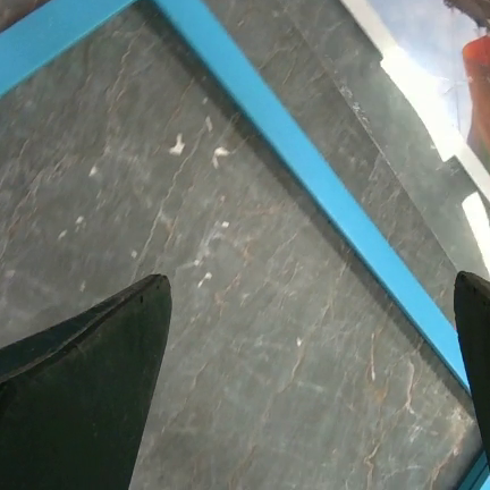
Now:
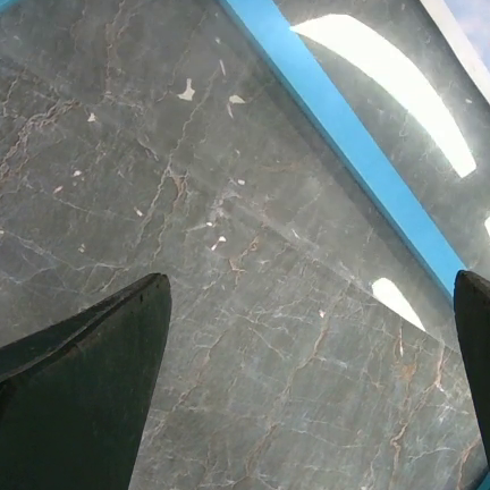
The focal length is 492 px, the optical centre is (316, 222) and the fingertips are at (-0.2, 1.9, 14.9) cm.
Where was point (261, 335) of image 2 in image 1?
[243, 361]
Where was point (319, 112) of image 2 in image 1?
[295, 161]
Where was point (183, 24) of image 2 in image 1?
[174, 87]
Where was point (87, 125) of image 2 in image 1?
[89, 177]
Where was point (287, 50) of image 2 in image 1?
[266, 107]
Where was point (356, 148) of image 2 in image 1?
[329, 192]
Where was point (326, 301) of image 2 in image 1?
[303, 330]
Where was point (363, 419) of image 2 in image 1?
[338, 439]
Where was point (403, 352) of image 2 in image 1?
[374, 376]
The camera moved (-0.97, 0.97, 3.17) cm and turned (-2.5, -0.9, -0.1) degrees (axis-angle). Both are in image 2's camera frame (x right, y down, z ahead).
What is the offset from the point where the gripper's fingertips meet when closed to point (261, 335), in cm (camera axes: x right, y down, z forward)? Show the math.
Same point in image 1: (243, 361)
Lens distortion: small
Without the rotation = (243, 361) rotated by (2.5, 0.9, 0.1) degrees = (251, 338)
Disparity in x = 251 − 261 = -10 px
Pixels from centre = 251 − 316 = -65 px
Depth = (focal length × move right − pixels from centre × move ahead) / disparity = (492 × (-0.97) − (-65) × 3.17) / (-10) = (-477.24 − (-206.05)) / (-10) = -271.19 / (-10) = 27.1 cm
Right of the camera = (x − centre x) × depth / focal length = (261 − 316) × 27.1 / 492 = -3.0 cm
Down from the camera = (y − centre y) × depth / focal length = (335 − 222) × 27.1 / 492 = 6.2 cm
Offset = (right, down, depth) − fingertips = (-3.0, 6.2, 27.1) − (-0.2, 1.9, 14.9) = (-2.8, 4.3, 12.2) cm
If I closed now, would that point be between the fingertips? no
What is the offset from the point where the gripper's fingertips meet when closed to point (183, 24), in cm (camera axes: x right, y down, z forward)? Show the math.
Same point in image 1: (174, 87)
Lens distortion: small
Without the rotation = (174, 87) rotated by (2.5, 0.9, 0.1) degrees = (181, 64)
Disparity in y = 64 − 24 = 40 px
Pixels from centre = 64 − 222 = -158 px
Depth = (focal length × move down − pixels from centre × move ahead) / disparity = (492 × 0.97 − (-158) × 3.17) / 40 = (477.24 − (-500.86)) / 40 = 978.1 / 40 = 24.5 cm
Right of the camera = (x − centre x) × depth / focal length = (183 − 316) × 24.5 / 492 = -6.6 cm
Down from the camera = (y − centre y) × depth / focal length = (24 − 222) × 24.5 / 492 = -9.9 cm
Offset = (right, down, depth) − fingertips = (-6.6, -9.9, 24.5) − (-0.2, 1.9, 14.9) = (-6.4, -11.8, 9.6) cm
If I closed now, would that point be between the fingertips? no
